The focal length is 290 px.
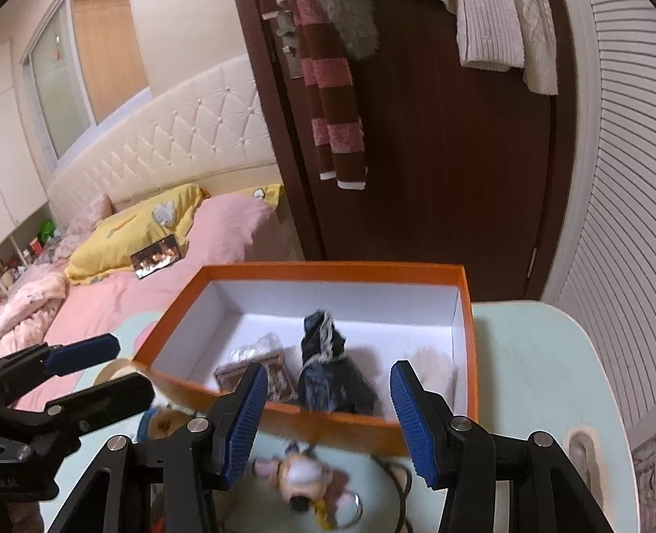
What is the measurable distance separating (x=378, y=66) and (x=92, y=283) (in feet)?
3.459

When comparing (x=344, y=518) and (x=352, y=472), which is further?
(x=352, y=472)

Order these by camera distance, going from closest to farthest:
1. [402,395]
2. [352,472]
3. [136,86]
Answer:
1. [402,395]
2. [352,472]
3. [136,86]

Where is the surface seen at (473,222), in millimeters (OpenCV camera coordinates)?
(397, -128, 716)

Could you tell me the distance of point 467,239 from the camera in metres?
0.751

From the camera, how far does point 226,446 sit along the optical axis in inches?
2.57

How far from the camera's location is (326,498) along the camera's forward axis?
0.140 metres

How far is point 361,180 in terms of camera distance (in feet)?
2.099

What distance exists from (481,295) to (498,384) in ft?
2.495

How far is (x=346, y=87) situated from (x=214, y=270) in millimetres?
483

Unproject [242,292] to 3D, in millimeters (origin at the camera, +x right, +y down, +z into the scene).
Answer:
(-85, 25, 279)

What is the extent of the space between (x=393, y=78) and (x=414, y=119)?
0.112m

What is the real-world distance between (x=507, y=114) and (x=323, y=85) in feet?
1.393

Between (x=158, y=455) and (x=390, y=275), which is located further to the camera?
(x=390, y=275)

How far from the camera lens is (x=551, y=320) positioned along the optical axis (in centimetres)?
21.4

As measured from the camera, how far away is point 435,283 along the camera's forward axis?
0.213 metres

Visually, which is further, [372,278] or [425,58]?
[425,58]

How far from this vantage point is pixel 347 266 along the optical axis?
228 mm

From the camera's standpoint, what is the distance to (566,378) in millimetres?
164

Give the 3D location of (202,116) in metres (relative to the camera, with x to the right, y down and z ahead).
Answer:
(-0.377, -0.464, 0.733)

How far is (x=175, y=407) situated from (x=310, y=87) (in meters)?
0.634

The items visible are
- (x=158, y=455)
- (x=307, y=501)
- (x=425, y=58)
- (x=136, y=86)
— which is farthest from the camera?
(x=136, y=86)

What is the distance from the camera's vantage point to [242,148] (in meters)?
0.776
